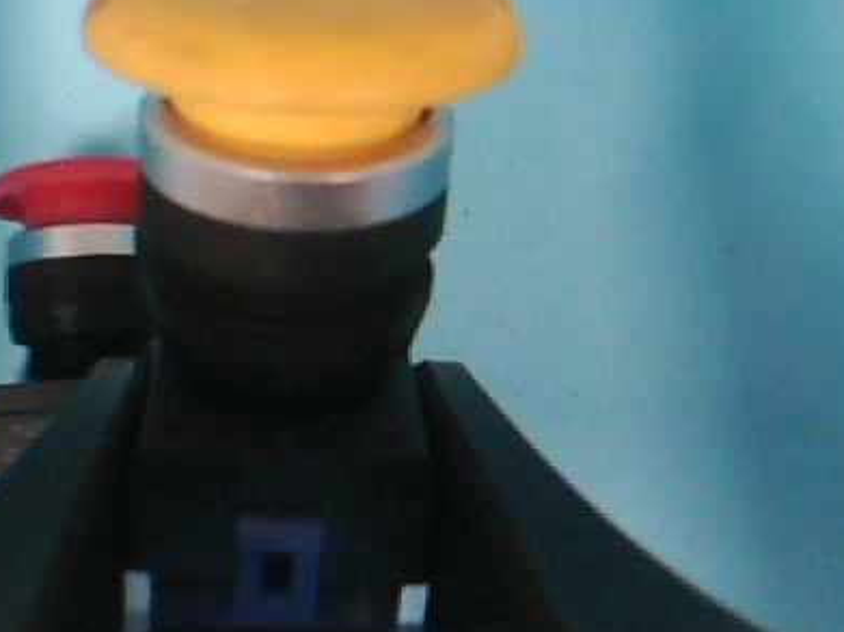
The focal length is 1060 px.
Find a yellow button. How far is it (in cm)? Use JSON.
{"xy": [298, 67], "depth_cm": 8.1}
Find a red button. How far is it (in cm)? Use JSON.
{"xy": [59, 242], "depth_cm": 18.2}
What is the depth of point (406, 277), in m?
0.097
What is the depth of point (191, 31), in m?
0.085
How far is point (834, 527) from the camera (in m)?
0.195
